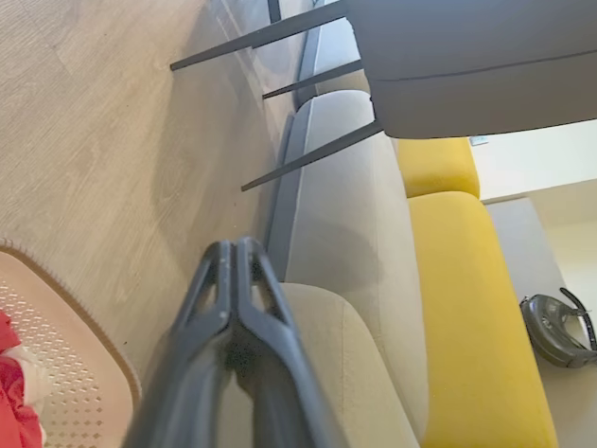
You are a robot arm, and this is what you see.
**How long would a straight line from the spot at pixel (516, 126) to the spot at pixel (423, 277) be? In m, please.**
Approximately 0.87 metres

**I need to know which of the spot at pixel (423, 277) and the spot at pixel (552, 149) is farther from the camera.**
The spot at pixel (552, 149)

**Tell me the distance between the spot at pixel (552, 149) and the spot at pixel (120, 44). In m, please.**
Approximately 2.46 metres

